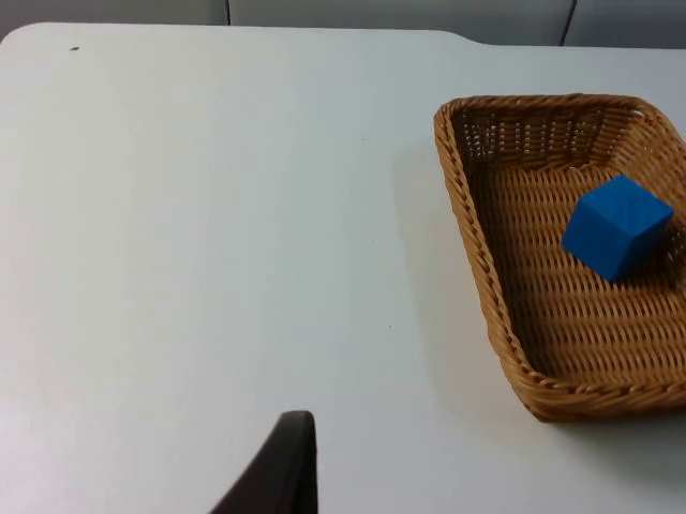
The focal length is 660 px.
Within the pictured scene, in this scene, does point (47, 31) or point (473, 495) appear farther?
point (47, 31)

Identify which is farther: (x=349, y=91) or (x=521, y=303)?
(x=349, y=91)

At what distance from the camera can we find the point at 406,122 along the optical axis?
0.66 metres

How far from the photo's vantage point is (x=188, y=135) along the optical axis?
24.80 inches

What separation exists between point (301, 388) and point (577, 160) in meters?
0.33

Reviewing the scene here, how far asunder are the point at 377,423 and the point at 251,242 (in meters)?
0.19

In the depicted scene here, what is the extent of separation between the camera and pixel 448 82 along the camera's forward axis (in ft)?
2.31

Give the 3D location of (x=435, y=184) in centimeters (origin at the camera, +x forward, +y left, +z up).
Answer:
(59.5, -8.0, 7.7)

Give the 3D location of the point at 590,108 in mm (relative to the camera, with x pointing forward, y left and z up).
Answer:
(572, -210, 139)

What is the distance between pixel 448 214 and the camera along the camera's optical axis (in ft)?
1.87

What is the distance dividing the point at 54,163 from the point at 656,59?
0.64m

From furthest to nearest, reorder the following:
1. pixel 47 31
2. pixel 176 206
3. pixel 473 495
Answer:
pixel 47 31 → pixel 176 206 → pixel 473 495

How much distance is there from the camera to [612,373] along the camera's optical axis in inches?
17.92

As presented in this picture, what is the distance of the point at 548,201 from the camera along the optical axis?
56.7cm

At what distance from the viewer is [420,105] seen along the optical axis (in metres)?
0.68

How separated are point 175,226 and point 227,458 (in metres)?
0.22

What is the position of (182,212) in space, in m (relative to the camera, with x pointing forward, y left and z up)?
(0.561, 0.140, 0.048)

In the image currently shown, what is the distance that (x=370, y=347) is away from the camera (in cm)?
47.5

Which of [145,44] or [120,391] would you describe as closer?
[120,391]

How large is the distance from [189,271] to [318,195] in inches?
5.32

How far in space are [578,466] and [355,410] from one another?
14.6 cm

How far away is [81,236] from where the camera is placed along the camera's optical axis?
1.768 feet

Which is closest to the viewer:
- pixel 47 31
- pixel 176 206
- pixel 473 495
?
pixel 473 495
